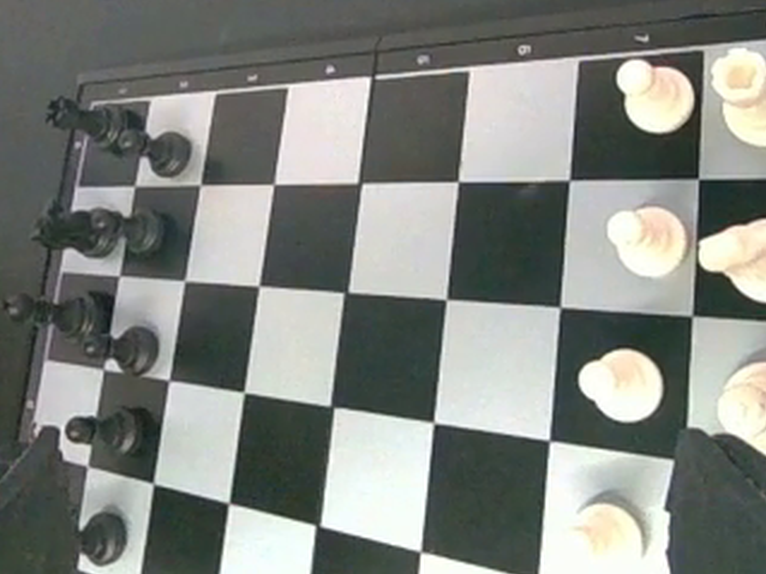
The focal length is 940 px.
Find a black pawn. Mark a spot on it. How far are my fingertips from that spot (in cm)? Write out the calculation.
Where the fingertips would meet: at (370, 490), depth: about 9.6 cm
Black pawn: at (138, 347), depth: about 29.6 cm
Ahead = object depth - fingertip depth = 29.6 - 9.6 = 20.0 cm
Right of the fingertips: about -6.7 cm
Down from the fingertips: about 2.4 cm
Total distance = sqrt(ahead^2 + right^2 + down^2) = sqrt(20.0^2 + (-6.7)^2 + 2.4^2) = 21.2 cm
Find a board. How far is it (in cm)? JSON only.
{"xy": [383, 291], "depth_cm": 25.7}
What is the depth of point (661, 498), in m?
0.203
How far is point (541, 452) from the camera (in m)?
0.221
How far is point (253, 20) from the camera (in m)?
0.334
